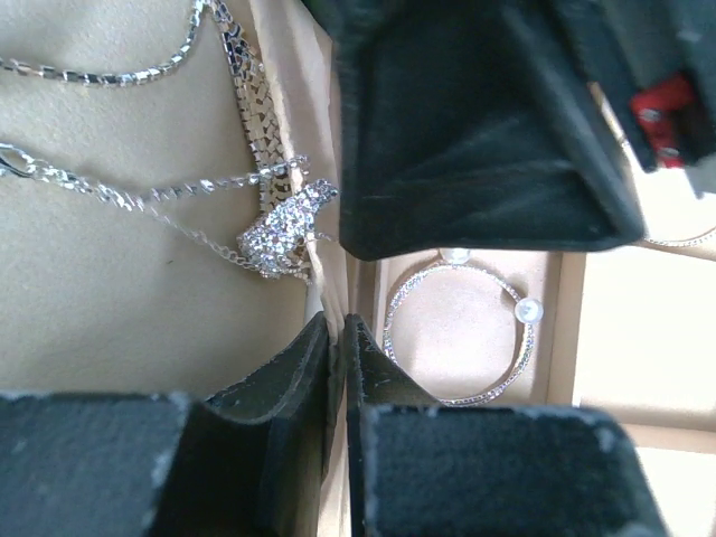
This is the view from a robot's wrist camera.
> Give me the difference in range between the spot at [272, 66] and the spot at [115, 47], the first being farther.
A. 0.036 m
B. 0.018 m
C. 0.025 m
A. 0.036 m
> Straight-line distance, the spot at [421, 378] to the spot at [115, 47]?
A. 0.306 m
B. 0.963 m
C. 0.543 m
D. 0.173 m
D. 0.173 m
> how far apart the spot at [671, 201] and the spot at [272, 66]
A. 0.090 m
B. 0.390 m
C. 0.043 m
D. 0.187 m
D. 0.187 m
